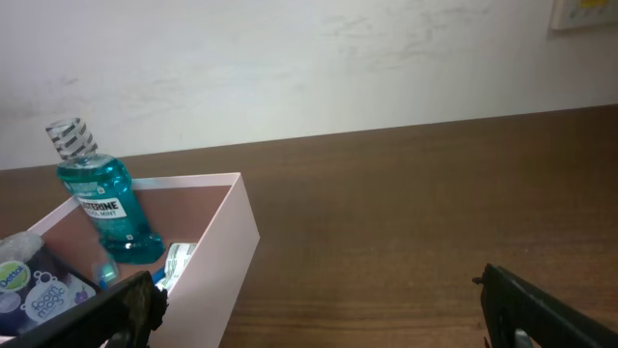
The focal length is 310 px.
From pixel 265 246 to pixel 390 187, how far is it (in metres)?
0.19

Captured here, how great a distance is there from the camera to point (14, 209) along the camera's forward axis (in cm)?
56.0

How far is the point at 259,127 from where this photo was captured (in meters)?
0.64

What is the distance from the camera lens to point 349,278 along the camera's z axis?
309 millimetres

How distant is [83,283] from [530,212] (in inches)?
18.49

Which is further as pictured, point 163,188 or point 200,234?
point 200,234

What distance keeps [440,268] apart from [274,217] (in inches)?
8.25

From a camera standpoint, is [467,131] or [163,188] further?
[467,131]

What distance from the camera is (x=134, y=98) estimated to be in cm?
62.3

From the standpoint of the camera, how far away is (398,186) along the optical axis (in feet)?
1.43

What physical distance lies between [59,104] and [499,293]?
81.2cm

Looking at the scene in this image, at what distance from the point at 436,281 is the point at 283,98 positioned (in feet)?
1.41

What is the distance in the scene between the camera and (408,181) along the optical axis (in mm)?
442

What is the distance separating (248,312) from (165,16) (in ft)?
1.69

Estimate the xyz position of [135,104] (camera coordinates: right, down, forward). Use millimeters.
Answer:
(-345, -138, 630)

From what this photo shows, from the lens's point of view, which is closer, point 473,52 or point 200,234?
point 200,234

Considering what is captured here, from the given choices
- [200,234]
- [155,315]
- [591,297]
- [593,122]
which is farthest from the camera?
[593,122]

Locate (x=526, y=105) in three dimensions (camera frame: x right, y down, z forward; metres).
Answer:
(0.405, -0.123, 0.570)

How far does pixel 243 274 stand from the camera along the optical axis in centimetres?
32.8

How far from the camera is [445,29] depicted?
52.1 centimetres

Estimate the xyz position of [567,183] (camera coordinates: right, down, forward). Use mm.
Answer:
(323, 13, 383)

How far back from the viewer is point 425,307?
269 mm

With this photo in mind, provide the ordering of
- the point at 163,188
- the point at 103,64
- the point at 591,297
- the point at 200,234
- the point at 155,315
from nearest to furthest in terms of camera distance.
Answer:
the point at 155,315 → the point at 591,297 → the point at 163,188 → the point at 200,234 → the point at 103,64
